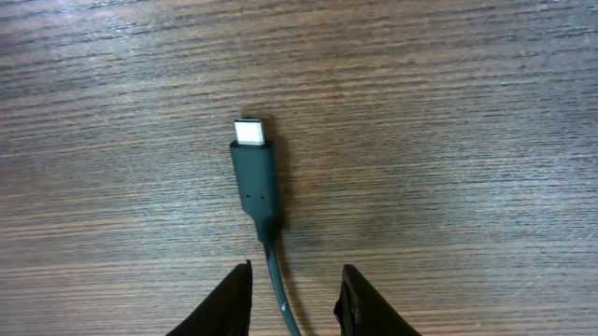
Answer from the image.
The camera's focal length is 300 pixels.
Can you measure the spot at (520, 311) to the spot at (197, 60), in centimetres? 14.6
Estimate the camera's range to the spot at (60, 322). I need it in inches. 5.4
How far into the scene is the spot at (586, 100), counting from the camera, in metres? 0.077
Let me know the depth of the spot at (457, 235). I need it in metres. 0.100
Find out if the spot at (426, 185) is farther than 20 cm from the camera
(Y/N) N
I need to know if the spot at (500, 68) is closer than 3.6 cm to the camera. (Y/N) N
